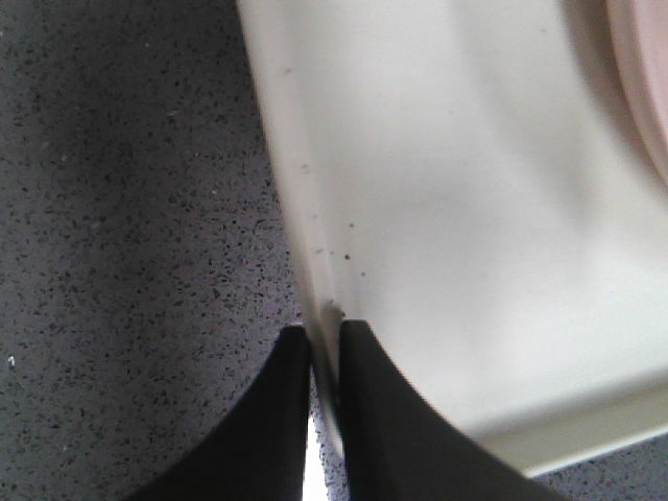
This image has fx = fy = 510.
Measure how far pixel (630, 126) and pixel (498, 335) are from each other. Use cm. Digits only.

7.4

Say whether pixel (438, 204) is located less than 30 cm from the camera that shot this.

Yes

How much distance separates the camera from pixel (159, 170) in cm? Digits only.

22.5

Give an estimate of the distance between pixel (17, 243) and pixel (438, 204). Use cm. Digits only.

17.9

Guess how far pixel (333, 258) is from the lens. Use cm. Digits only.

13.9

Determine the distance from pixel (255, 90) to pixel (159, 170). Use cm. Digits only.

5.5

